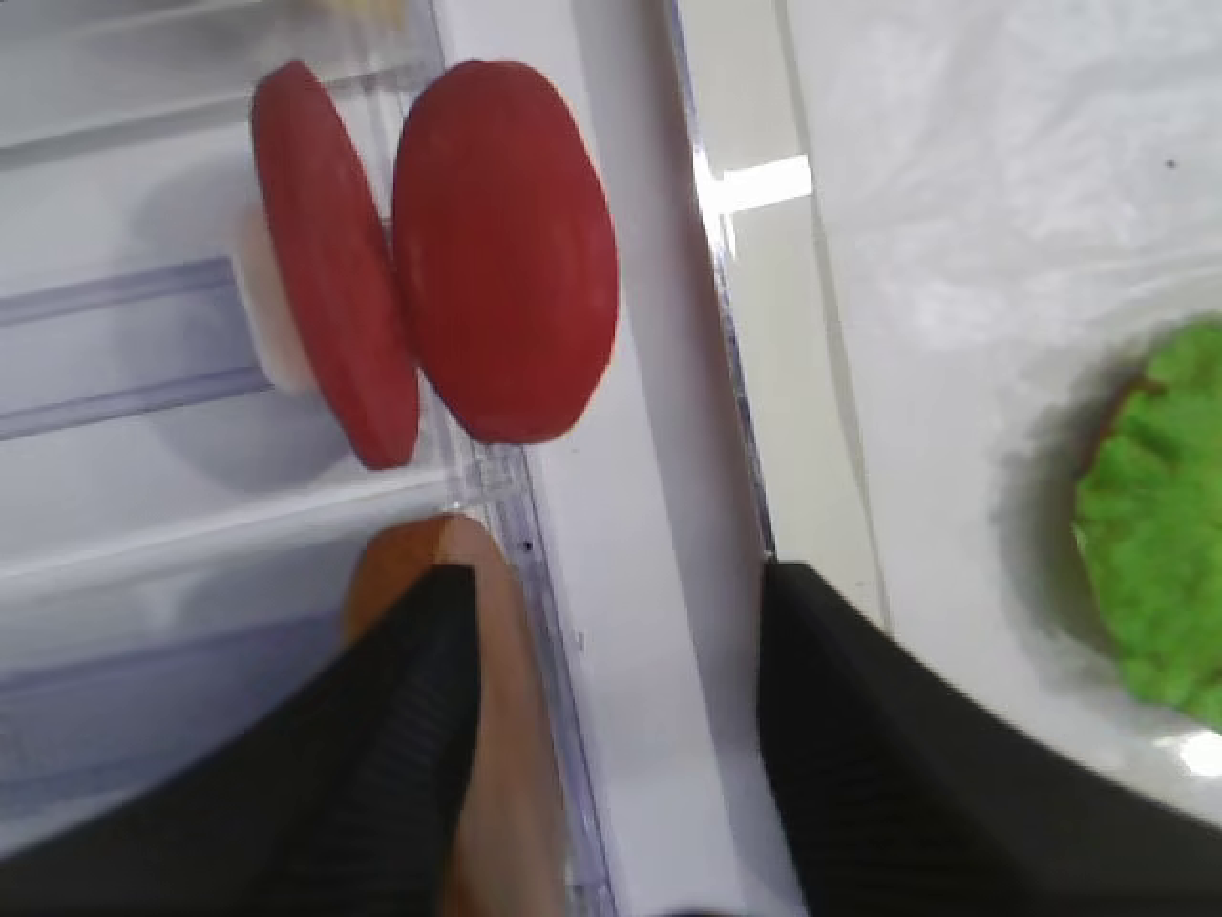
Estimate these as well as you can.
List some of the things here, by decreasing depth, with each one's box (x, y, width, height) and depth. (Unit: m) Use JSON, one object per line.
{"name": "white plastic tray", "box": [0, 0, 613, 915], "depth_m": 0.251}
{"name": "white paper sheet", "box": [789, 0, 433, 821], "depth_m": 0.248}
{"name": "green lettuce", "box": [1075, 323, 147, 407], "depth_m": 0.235}
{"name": "red tomato slice", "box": [393, 61, 226, 382], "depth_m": 0.181}
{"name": "red tomato slice", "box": [250, 61, 170, 407], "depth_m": 0.171}

